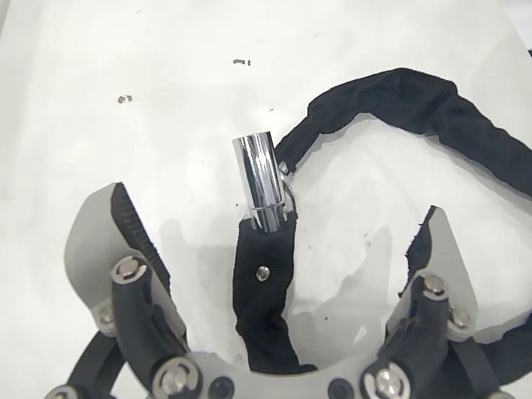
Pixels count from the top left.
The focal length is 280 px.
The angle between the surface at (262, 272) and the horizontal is 14°.
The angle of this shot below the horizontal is 76°.
